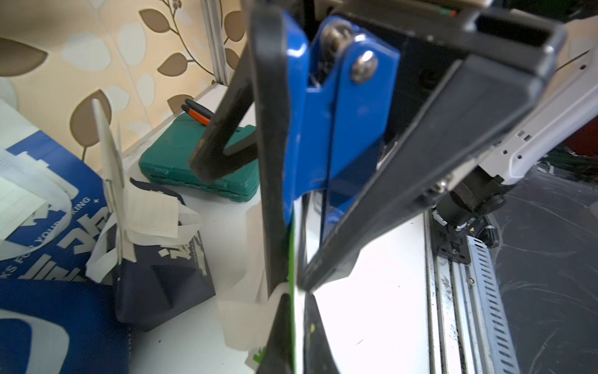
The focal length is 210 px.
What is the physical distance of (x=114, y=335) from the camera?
0.244m

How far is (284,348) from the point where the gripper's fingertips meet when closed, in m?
0.031

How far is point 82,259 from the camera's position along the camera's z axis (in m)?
0.292

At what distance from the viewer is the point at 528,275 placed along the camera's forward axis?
1.339 feet

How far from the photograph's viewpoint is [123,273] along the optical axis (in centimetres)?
20.1

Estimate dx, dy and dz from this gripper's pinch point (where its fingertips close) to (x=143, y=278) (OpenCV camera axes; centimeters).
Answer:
(-16.2, 4.0, 12.2)

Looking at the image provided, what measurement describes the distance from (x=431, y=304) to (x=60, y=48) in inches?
30.45

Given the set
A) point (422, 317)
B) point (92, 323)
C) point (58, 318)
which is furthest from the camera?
point (422, 317)

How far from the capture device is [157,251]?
22.4cm

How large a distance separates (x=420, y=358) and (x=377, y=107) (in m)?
0.395

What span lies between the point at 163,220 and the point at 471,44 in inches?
11.57

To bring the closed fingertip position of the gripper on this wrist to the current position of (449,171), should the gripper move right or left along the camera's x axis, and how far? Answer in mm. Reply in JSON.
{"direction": "right", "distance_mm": 41}

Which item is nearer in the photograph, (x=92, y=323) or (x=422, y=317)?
(x=92, y=323)

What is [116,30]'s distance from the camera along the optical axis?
0.439m

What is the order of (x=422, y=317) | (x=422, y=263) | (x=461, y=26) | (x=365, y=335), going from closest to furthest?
(x=461, y=26) → (x=365, y=335) → (x=422, y=317) → (x=422, y=263)

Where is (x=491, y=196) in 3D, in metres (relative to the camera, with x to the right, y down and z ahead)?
(0.342, 0.016, 0.367)

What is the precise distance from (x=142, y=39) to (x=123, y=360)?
1.958 ft

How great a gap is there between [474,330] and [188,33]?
0.922 meters

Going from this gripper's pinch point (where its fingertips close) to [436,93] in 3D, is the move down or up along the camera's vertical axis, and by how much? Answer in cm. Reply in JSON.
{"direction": "up", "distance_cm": 7.5}

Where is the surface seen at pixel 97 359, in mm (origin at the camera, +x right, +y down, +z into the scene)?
(-206, 167, 214)

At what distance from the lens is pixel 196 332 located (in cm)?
30.5

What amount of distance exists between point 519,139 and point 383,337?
1.160 feet

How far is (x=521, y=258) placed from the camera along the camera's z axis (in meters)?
0.429

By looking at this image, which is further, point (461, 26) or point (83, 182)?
point (83, 182)

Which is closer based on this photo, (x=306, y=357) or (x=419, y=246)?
(x=306, y=357)

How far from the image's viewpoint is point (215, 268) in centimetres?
36.2

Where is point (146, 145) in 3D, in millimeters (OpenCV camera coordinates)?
(-384, -98, 526)
